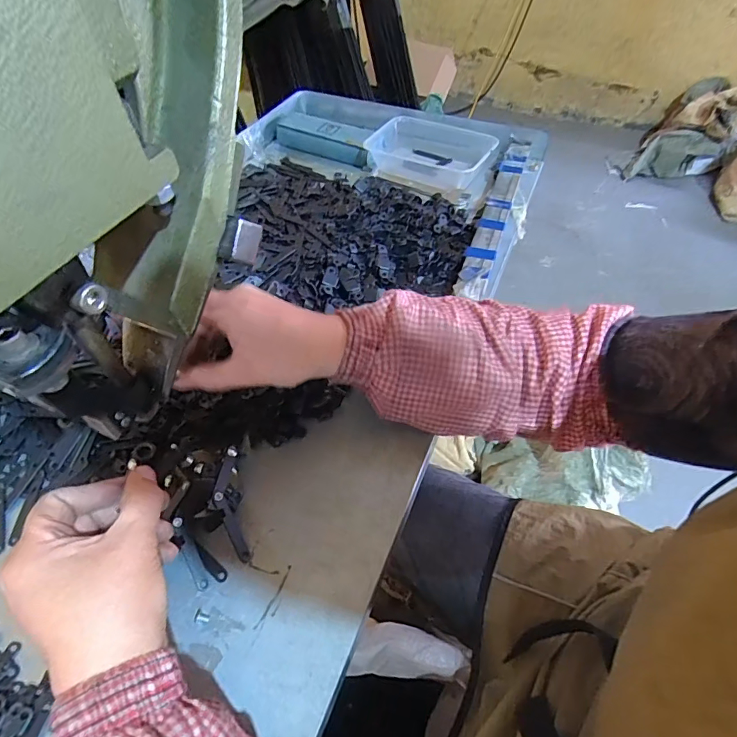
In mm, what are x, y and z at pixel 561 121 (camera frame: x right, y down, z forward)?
(1063, -1359, 2425)

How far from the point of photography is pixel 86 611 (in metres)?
0.210

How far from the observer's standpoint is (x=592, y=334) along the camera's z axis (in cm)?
34.2

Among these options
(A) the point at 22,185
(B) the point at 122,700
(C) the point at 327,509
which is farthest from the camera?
(C) the point at 327,509

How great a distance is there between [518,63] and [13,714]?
9.625 feet

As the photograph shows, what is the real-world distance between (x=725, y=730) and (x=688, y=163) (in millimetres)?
2584

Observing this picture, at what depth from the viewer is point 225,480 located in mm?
339

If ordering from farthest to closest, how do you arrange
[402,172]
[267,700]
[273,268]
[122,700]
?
[402,172]
[273,268]
[267,700]
[122,700]

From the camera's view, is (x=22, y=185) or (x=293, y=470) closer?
(x=22, y=185)

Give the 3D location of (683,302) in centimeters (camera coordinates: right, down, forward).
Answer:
(125.8, -26.2, 176.1)

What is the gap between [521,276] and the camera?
168.5 cm

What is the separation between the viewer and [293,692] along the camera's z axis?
26.2 centimetres

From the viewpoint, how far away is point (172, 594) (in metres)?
0.292

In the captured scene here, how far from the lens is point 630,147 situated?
2.257 metres

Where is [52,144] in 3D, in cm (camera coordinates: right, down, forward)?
(-9.5, -6.7, 13.2)

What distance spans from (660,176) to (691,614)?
2520 millimetres

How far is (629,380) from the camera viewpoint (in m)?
0.309

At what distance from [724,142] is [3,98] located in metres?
2.788

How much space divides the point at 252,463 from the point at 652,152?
2.517 metres

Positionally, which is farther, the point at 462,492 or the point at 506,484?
the point at 506,484

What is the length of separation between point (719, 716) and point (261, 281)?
0.439m

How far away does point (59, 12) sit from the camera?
0.403 feet
